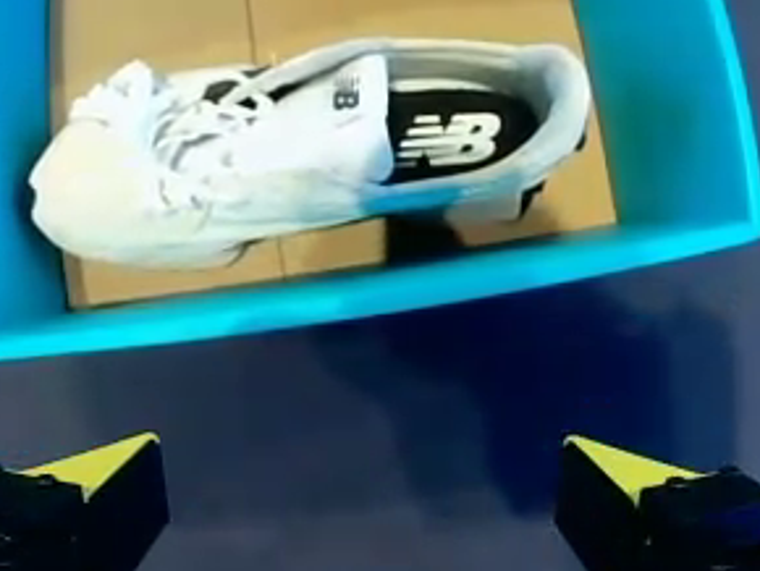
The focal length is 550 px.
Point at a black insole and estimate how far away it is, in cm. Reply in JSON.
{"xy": [446, 132], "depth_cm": 28.1}
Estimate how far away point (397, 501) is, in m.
0.329
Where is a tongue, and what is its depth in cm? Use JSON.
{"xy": [323, 127], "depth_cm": 21.2}
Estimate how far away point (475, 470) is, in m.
0.330
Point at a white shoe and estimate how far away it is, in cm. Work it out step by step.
Location: (174, 171)
Opposite edges: (301, 57), (318, 227)
Size in the image = sqrt((318 - 301)**2 + (227 - 57)**2) = 171 px
Actual size ~ 7.3 cm
Depth = focal length * actual size / size in the image = 550 * 7.3 / 171 = 23.5 cm
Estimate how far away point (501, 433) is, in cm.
32.9
